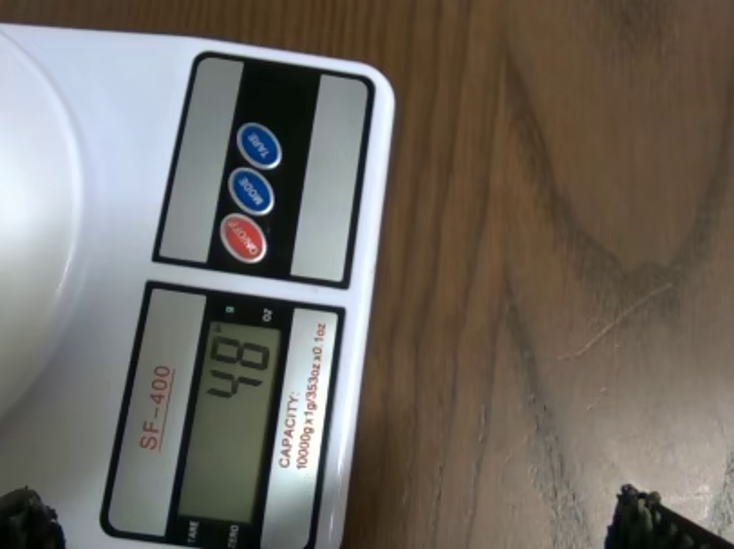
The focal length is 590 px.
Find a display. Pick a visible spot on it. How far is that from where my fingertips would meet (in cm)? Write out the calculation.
Where the fingertips would meet: at (331, 533), depth ≈ 9.5 cm
Display: at (237, 371), depth ≈ 16.0 cm
Ahead = object depth - fingertip depth = 16.0 - 9.5 = 6.5 cm
Right of the fingertips ≈ -2.6 cm
Down from the fingertips ≈ -2.1 cm
Straight-line distance = sqrt(ahead^2 + right^2 + down^2) = sqrt(6.5^2 + (-2.6)^2 + (-2.1)^2) = 7.3 cm
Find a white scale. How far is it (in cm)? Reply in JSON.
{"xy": [134, 385], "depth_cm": 15.8}
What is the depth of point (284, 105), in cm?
17.6
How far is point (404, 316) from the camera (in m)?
0.179
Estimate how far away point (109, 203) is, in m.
0.168
